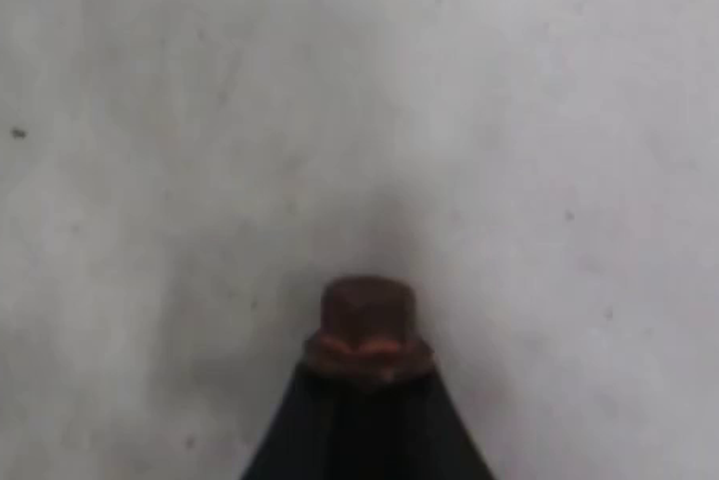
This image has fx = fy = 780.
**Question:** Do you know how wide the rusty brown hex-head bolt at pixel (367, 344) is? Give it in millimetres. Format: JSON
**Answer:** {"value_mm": 15}

